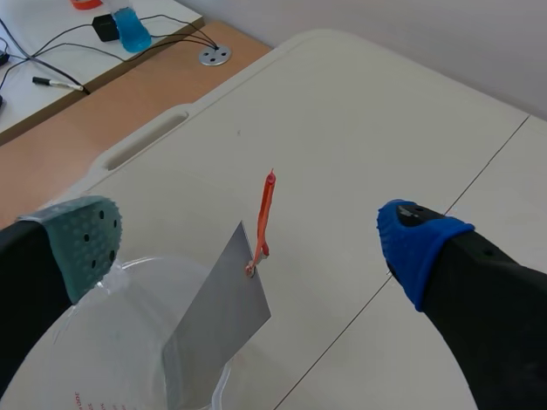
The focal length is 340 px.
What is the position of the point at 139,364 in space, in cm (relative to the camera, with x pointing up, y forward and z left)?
(-11.2, 24.0, 9.4)

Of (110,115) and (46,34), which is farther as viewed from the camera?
(46,34)

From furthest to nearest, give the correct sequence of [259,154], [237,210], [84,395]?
[259,154], [237,210], [84,395]

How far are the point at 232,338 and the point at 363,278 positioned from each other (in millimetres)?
138

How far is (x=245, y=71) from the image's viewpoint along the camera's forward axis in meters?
0.395

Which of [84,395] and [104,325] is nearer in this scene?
[84,395]

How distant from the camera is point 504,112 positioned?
0.325 meters

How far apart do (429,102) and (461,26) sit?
0.195m

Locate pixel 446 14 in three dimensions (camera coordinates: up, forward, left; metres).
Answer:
(0.260, 0.452, -0.235)

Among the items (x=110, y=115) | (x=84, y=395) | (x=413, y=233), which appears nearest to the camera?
(x=413, y=233)

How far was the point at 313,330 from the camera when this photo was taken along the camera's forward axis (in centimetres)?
24.1

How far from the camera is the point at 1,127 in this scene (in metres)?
0.707

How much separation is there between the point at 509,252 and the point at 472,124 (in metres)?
0.134

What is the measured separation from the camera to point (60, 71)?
753 millimetres

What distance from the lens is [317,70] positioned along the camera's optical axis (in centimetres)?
38.7

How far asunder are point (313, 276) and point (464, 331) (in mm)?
183

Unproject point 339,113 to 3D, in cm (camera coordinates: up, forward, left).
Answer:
(9.4, 34.8, -6.8)

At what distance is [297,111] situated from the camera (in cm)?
35.6

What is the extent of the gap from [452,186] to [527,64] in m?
0.267

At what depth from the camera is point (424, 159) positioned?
0.308 metres

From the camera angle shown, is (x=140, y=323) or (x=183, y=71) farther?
(x=183, y=71)

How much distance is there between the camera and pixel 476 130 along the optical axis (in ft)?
1.045

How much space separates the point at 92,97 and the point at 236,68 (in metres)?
0.323
